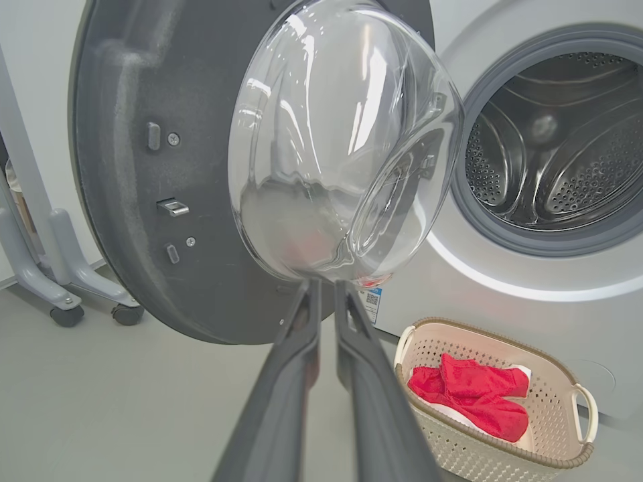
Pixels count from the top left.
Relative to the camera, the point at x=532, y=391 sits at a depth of 55 cm.
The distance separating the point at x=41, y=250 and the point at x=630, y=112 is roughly 131 cm.
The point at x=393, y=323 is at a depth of 71 cm.
